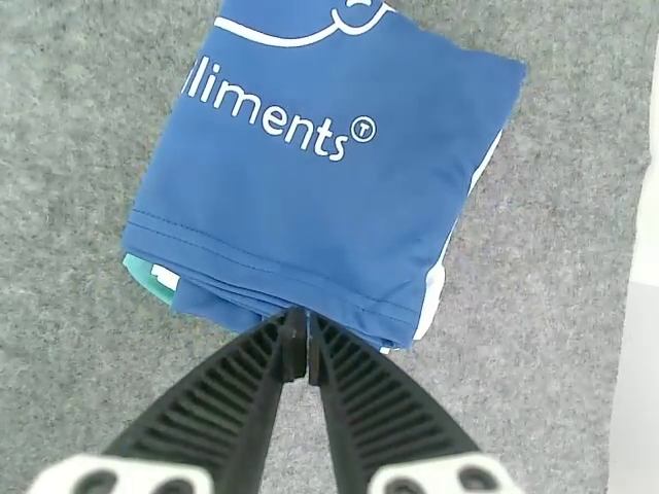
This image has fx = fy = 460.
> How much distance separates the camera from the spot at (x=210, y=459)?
8.0 cm.
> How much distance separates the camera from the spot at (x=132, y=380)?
26.5 cm.
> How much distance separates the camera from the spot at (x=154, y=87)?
24.9 cm.
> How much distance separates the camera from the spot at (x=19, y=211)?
23.6 cm.
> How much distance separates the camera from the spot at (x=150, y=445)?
8.1 cm.
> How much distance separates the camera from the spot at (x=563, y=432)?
38.0 cm.
